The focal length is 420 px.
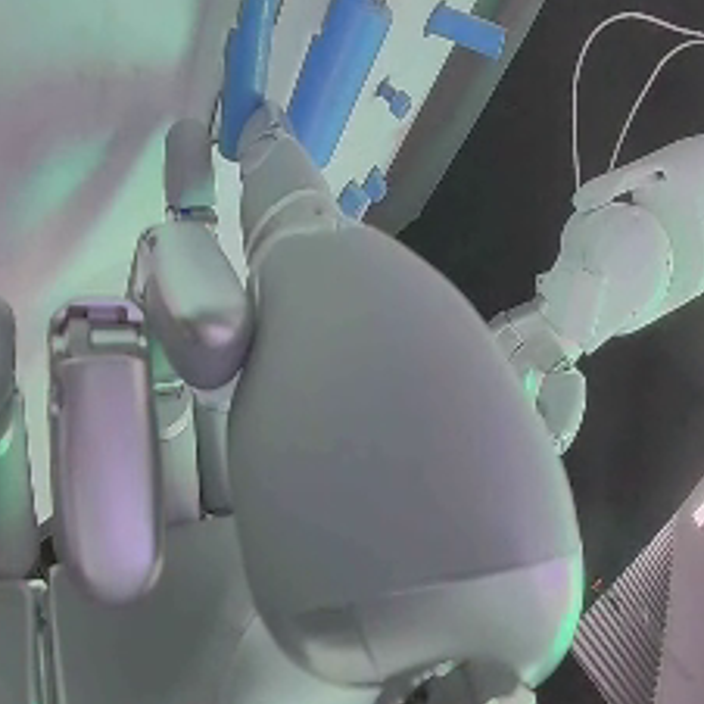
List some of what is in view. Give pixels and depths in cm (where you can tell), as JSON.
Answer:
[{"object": "slim blue bar", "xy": [253, 42]}, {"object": "block", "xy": [337, 63], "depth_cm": 13.0}]

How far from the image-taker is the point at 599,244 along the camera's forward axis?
32.6cm

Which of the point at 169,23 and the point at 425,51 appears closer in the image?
the point at 169,23

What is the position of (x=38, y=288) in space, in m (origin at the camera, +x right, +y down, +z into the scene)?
(-0.107, -0.014, 0.117)

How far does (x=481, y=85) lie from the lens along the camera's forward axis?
0.506 metres

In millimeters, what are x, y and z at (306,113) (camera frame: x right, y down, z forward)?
(-15, -70, 143)

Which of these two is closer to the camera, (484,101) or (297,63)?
(297,63)

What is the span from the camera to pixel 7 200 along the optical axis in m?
0.085

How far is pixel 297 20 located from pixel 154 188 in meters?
0.071

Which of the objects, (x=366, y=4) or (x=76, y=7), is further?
(x=366, y=4)

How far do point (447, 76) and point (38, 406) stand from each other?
370 millimetres

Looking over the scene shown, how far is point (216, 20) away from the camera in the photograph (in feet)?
0.344

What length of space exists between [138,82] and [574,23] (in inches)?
26.79

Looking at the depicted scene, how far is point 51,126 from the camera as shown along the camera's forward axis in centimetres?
8.3

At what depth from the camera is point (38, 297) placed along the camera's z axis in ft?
0.392

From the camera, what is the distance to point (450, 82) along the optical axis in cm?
36.0

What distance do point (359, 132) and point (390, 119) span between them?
0.150 ft

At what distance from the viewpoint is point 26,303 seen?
0.116m
